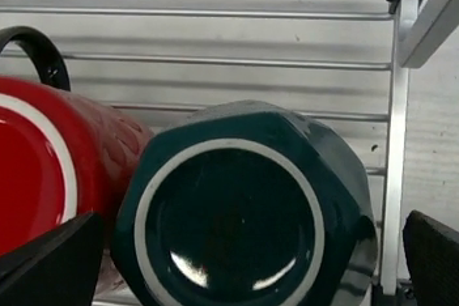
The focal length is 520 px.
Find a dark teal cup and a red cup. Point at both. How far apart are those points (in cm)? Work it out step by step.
Dark teal cup: at (246, 249), depth ≈ 12.3 cm
Red cup: at (1, 157), depth ≈ 16.3 cm
Gap in the image plane ≈ 8.1 cm
Depth gap = 16.3 - 12.3 = 4.0 cm
Straight-line distance = sqrt(gap in the image plane^2 + depth gap^2) = sqrt(8.1^2 + 4.0^2) = 9.0 cm
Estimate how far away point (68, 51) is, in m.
0.30
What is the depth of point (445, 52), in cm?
27.3
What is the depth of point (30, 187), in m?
0.16
